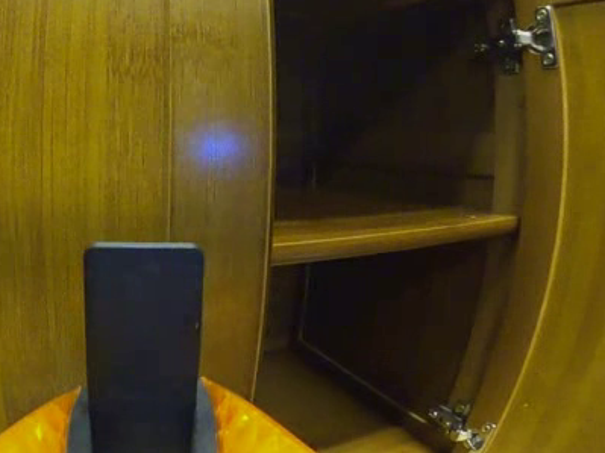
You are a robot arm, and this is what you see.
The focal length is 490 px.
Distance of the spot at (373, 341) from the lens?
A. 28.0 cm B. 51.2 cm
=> B. 51.2 cm
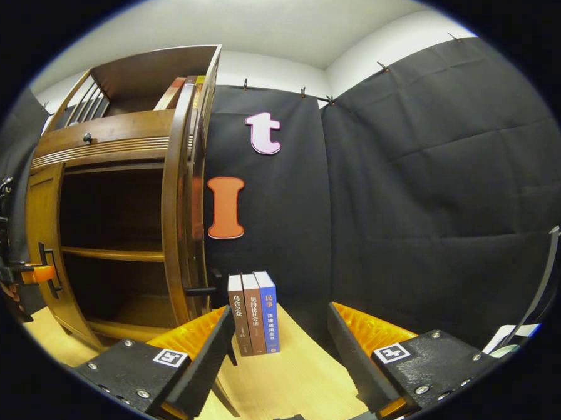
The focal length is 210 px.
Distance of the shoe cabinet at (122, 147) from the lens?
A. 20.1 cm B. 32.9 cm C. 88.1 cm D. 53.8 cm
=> B. 32.9 cm
